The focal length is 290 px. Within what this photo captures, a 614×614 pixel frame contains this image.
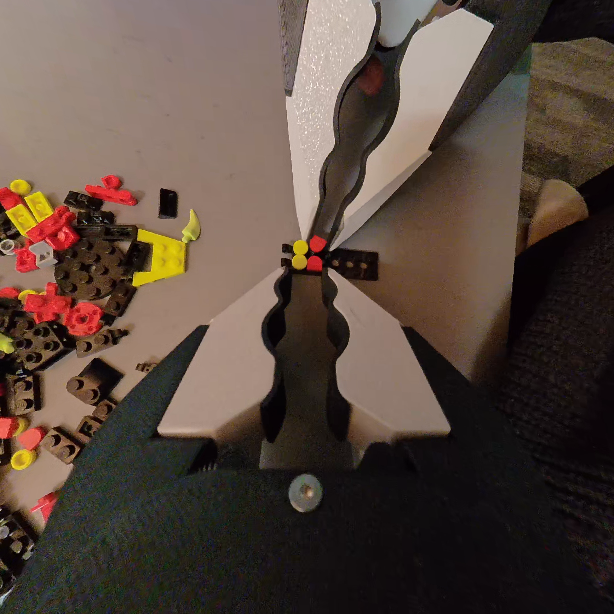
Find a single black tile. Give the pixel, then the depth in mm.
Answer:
[168,202], 156 mm

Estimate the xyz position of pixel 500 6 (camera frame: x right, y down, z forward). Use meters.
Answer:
(0.065, -0.100, 0.091)

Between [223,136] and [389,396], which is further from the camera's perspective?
[223,136]

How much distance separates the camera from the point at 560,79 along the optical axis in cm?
118.0

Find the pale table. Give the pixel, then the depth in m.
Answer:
(118, 69), 0.173 m

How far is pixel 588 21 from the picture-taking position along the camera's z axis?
16.5 centimetres

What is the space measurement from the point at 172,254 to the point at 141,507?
124mm

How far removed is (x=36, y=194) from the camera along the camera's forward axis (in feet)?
0.484

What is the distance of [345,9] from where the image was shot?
0.096m

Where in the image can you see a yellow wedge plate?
[162,257]

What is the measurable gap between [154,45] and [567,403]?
0.293 metres

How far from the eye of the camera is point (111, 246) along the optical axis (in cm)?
14.6

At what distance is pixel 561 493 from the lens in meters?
0.096

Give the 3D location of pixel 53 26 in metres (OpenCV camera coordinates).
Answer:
(-0.157, -0.175, 0.174)

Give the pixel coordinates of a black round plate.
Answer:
[89, 271]

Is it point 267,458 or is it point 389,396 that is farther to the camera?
point 267,458

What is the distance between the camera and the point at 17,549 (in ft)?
0.385

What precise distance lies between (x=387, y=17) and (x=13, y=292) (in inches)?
8.30

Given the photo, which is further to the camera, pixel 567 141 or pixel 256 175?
pixel 567 141

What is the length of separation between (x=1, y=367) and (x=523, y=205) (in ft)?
4.091

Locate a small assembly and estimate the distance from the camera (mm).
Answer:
[307,256], 154 mm

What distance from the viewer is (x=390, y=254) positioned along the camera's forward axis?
0.540ft
